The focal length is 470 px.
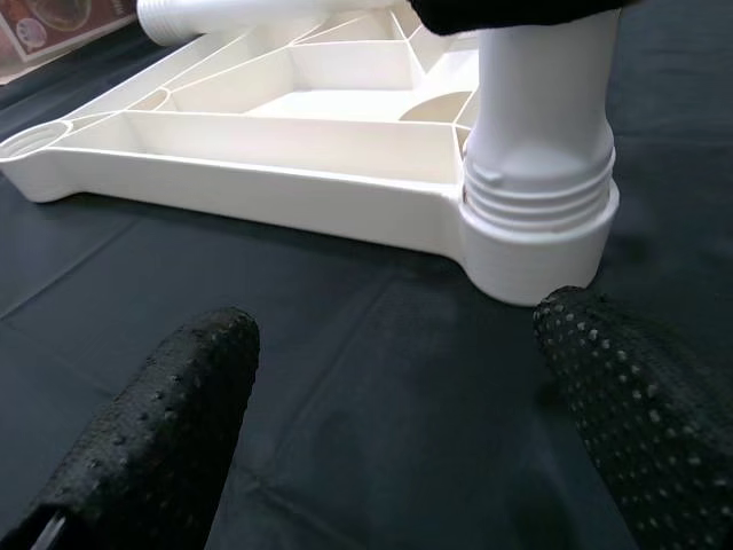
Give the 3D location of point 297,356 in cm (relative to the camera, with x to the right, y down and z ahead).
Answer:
(-2.7, 3.0, 17.9)

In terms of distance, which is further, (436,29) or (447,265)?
(447,265)

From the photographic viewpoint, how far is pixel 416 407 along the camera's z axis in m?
0.15

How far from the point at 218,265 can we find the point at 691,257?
8.08 inches

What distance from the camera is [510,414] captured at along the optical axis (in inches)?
5.77

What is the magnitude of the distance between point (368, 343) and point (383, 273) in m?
0.04

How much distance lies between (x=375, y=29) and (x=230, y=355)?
355mm

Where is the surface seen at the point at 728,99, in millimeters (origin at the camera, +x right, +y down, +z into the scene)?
(202, -100, 255)

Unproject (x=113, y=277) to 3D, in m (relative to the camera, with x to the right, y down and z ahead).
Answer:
(-0.130, 0.000, 0.238)

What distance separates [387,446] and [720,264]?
0.14 metres

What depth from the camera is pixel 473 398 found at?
0.15m

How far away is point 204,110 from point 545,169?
273mm

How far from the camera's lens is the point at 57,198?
0.31m

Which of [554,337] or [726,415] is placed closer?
[726,415]

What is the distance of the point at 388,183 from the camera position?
0.605 feet

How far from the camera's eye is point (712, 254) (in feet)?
0.58

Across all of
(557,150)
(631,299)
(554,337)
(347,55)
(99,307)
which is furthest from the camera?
(347,55)

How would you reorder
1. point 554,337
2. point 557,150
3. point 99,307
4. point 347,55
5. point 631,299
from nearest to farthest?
1. point 554,337
2. point 557,150
3. point 631,299
4. point 99,307
5. point 347,55

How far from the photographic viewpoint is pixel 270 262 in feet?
0.72

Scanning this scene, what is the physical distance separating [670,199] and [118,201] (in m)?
0.31

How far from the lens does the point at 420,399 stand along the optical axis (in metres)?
0.16

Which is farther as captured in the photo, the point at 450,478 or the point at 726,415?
the point at 450,478

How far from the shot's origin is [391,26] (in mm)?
364
